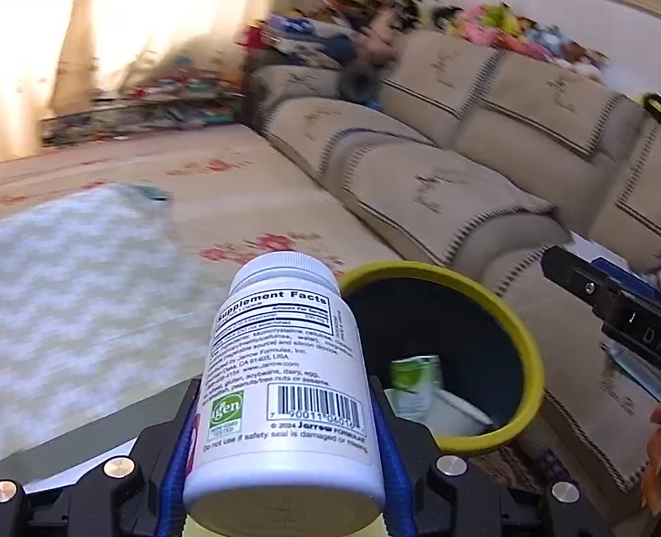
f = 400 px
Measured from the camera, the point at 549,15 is 1.42 m away.
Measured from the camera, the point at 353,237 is 1.43 m away.
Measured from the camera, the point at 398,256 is 1.38 m away.
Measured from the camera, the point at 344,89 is 2.04 m away.
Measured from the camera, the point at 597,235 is 1.20 m away.
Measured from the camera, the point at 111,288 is 0.28 m away.
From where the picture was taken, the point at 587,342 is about 0.77 m away.
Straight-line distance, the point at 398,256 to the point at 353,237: 0.18 m.
